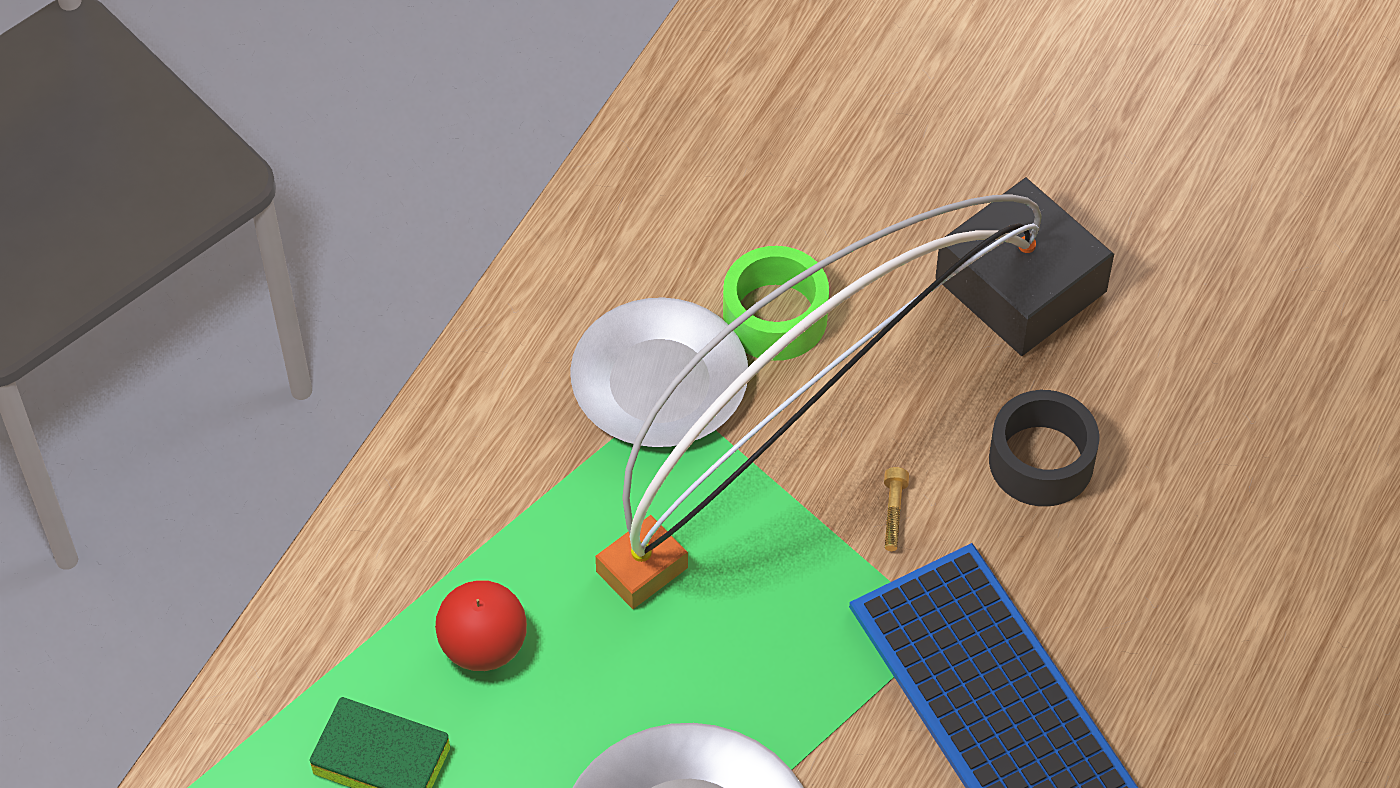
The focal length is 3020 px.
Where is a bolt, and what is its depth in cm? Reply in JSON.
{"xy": [896, 486], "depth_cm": 279.9}
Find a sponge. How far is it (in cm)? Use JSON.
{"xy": [378, 749], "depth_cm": 264.3}
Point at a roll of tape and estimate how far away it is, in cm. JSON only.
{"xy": [1054, 417], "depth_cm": 283.5}
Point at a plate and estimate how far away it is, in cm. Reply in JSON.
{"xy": [647, 362], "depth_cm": 288.7}
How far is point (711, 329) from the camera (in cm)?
289.3
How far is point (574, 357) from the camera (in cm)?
287.0
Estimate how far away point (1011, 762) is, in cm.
264.5
